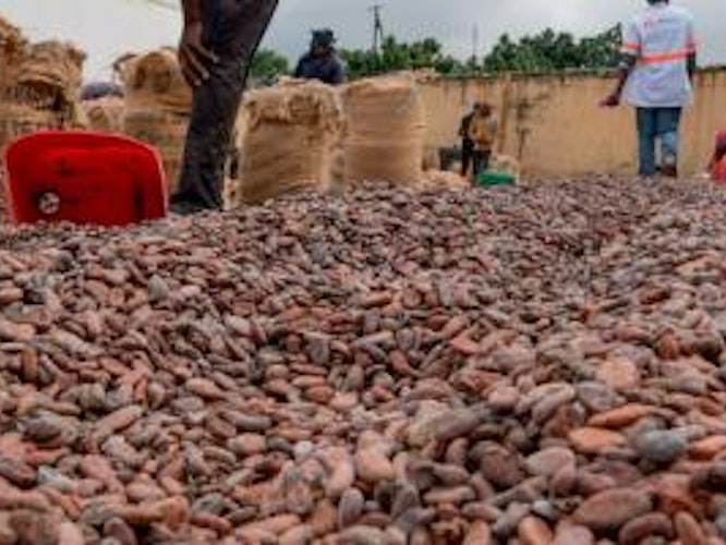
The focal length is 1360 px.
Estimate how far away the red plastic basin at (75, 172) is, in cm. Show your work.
Edge pixels: (4, 179), (165, 179)
Physical span ≈ 37.1 cm
Apparent span = 165 - 4 = 161 px
Distance from the camera = focal length * physical span / apparent span = 1360 * 37.1 / 161 = 313.4 cm
